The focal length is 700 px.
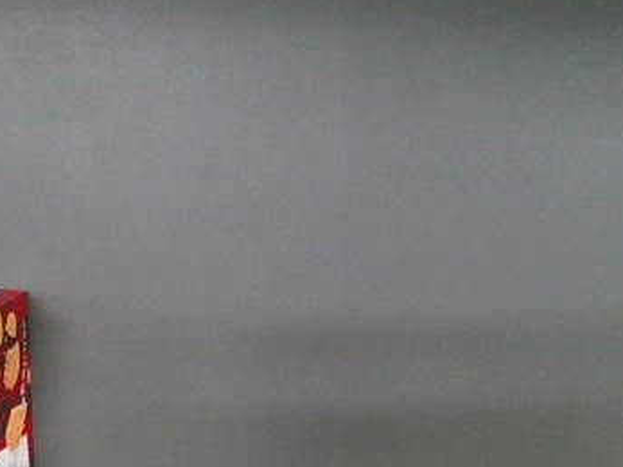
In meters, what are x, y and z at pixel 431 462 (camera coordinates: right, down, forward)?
(0.098, 0.189, 0.574)

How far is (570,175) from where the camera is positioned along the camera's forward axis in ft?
1.878

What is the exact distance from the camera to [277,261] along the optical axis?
54.5 cm

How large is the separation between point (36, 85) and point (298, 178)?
20.9 cm

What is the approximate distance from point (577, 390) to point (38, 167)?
463 millimetres

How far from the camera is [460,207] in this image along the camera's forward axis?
562mm

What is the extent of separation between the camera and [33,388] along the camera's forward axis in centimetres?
52.5

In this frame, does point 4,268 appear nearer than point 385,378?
Yes

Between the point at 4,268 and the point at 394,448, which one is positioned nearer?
the point at 4,268

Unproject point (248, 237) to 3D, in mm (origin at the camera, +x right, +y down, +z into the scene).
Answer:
(-50, 4, 541)

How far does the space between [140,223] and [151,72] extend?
0.370 ft

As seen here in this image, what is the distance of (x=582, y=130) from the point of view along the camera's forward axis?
22.50 inches

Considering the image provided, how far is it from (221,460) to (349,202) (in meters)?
0.232

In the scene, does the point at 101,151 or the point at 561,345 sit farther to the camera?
the point at 561,345

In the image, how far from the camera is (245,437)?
21.72 inches

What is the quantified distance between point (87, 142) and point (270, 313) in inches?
7.57

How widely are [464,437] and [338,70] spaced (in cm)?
30.9

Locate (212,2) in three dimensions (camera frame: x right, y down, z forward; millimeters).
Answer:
(-74, -169, 526)

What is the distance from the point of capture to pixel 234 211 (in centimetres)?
53.8

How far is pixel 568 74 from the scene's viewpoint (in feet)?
1.861

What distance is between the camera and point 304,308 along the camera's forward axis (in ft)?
1.806
